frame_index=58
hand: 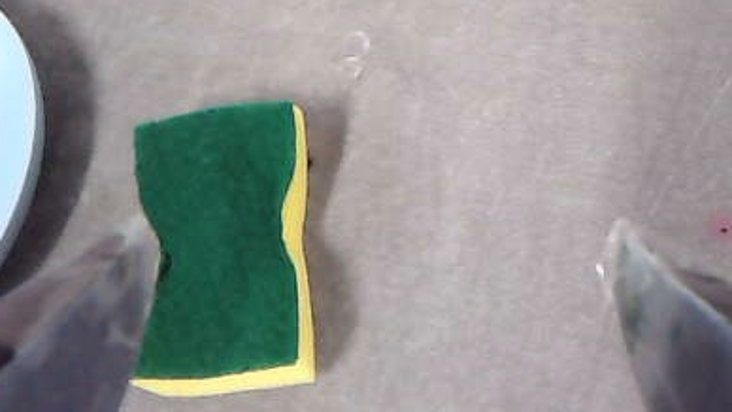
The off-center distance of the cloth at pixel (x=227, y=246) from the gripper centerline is 5.6 cm to the left.
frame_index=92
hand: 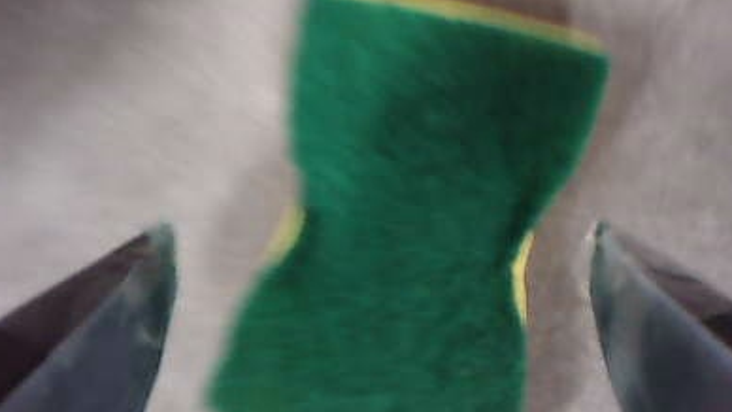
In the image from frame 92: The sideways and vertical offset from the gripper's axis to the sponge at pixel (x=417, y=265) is 0.7 cm to the right and 2.7 cm down.
